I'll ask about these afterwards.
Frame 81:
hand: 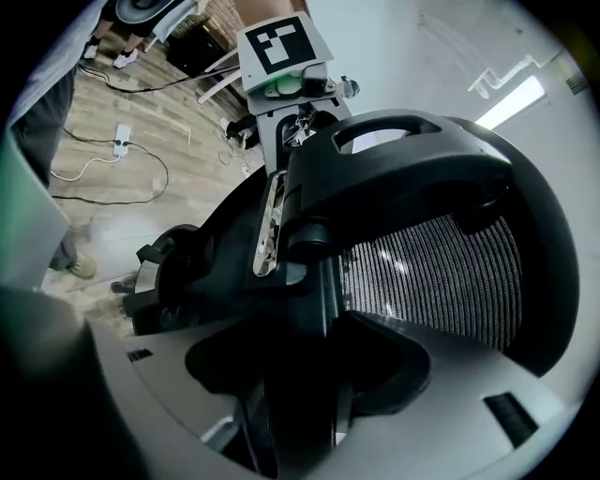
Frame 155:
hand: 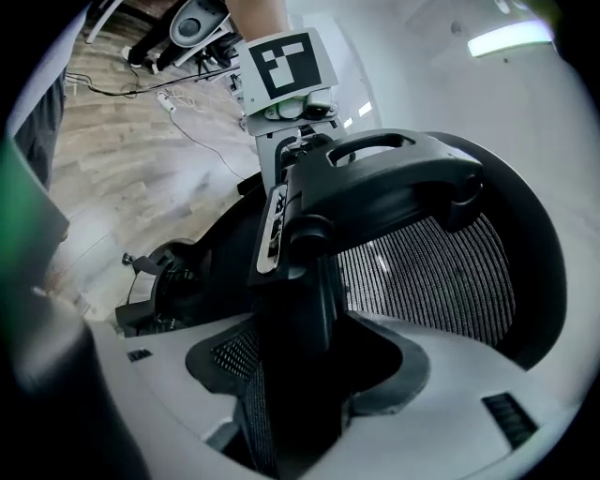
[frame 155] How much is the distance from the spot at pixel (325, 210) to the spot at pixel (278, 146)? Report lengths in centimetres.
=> 12.6
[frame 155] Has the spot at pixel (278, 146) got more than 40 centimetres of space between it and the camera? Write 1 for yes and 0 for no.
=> 0
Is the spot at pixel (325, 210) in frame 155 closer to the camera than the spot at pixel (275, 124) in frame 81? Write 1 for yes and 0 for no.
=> 1
